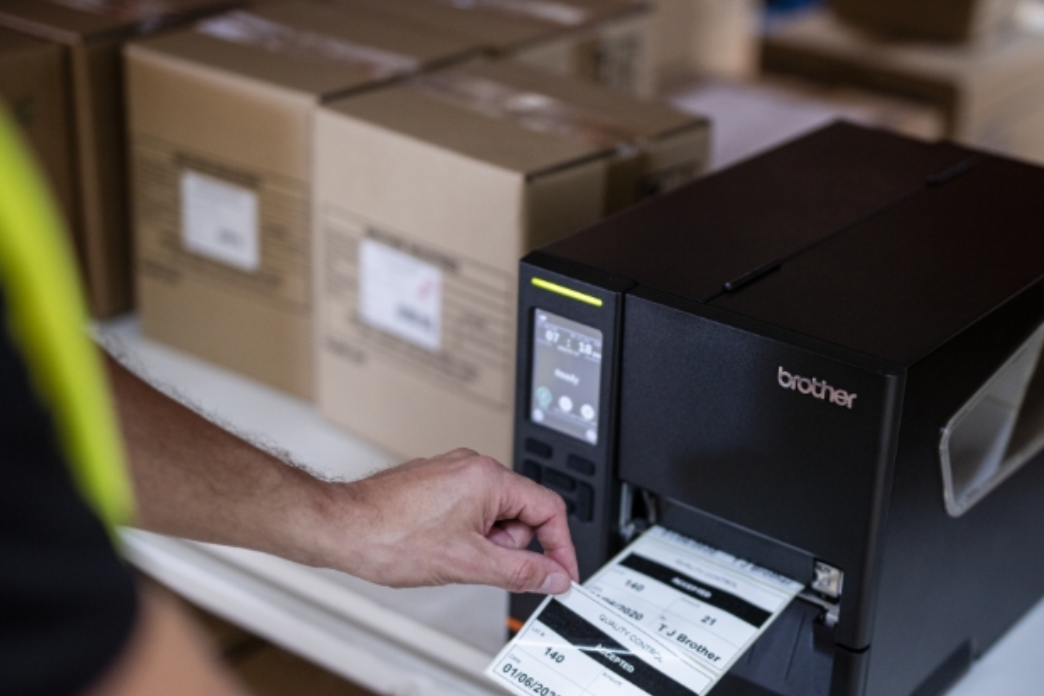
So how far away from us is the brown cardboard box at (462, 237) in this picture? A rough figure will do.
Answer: 137 centimeters
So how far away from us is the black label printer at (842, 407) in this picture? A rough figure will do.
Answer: 110 centimeters
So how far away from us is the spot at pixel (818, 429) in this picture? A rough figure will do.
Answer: 111 centimeters
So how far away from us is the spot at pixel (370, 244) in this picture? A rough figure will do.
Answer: 144 centimeters
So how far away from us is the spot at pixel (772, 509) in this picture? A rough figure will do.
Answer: 115 centimeters
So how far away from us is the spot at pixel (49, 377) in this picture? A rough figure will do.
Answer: 81 centimeters
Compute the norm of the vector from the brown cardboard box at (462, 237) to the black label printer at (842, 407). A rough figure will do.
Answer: 36 centimeters
